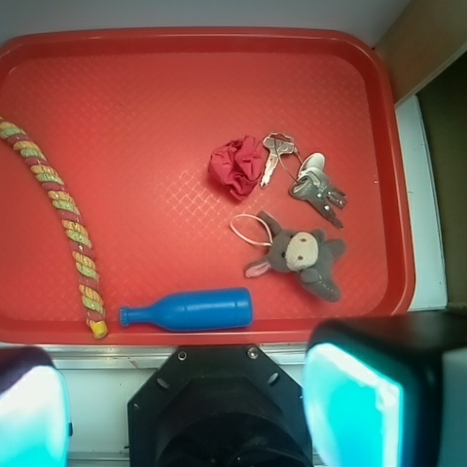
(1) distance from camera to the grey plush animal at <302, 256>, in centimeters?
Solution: 27 centimeters.
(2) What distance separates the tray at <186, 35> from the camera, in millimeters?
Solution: 301 millimeters.
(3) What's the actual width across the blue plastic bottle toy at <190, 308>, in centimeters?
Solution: 3 centimeters.
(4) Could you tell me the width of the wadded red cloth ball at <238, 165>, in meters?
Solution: 0.04 meters.
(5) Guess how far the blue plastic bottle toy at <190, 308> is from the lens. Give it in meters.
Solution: 0.26 meters.
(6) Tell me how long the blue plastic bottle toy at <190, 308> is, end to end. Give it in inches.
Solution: 4 inches.
